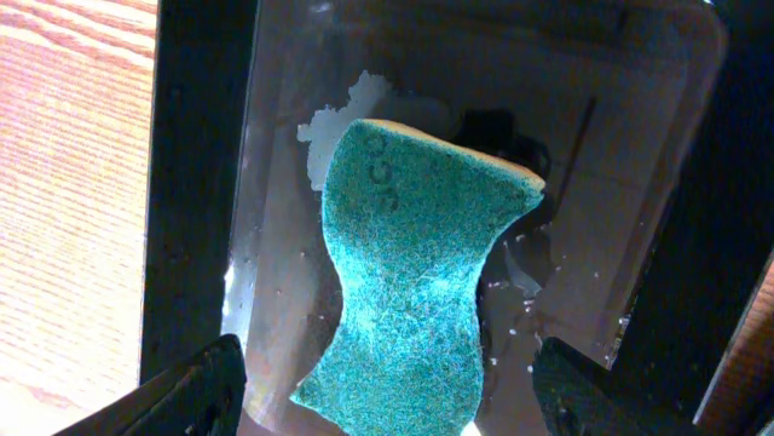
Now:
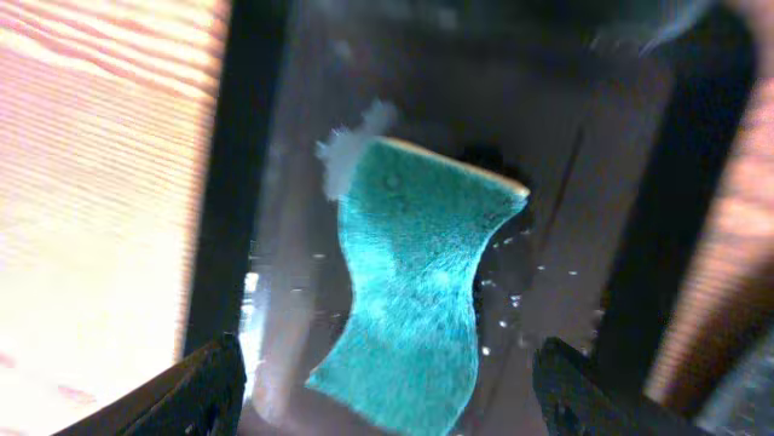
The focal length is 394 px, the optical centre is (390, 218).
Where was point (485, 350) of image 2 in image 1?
[493, 360]
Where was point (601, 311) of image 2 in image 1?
[626, 319]
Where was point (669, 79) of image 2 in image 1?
[724, 39]
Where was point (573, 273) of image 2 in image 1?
[595, 274]
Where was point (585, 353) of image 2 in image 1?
[607, 364]
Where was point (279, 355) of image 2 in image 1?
[265, 363]
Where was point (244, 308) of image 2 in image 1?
[223, 309]
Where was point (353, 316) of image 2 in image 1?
[341, 326]
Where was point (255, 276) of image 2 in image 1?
[233, 275]
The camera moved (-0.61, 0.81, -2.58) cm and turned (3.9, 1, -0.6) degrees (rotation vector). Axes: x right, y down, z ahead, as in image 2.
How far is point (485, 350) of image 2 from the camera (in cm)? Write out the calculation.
In image 1: (493, 360)
Lens distortion: small
Corrected for the turn = (493, 360) rotated by (-3.9, -1, 0.6) degrees = (487, 391)
Disparity in y = 391 − 350 = 41 px
Pixels from centre = 391 − 218 = 173 px
Depth = (focal length × move down − pixels from centre × move ahead) / disparity = (394 × 0.81 − 173 × (-2.58)) / 41 = (319.14 − (-446.34)) / 41 = 765.48 / 41 = 18.7 cm
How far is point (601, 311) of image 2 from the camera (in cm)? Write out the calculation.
In image 1: (626, 319)
Lens distortion: small
Corrected for the turn = (626, 319) rotated by (-3.9, -1, 0.6) degrees = (620, 349)
Disparity in y = 349 − 311 = 38 px
Pixels from centre = 349 − 218 = 131 px
Depth = (focal length × move down − pixels from centre × move ahead) / disparity = (394 × 0.81 − 131 × (-2.58)) / 38 = (319.14 − (-337.98)) / 38 = 657.12 / 38 = 17.3 cm
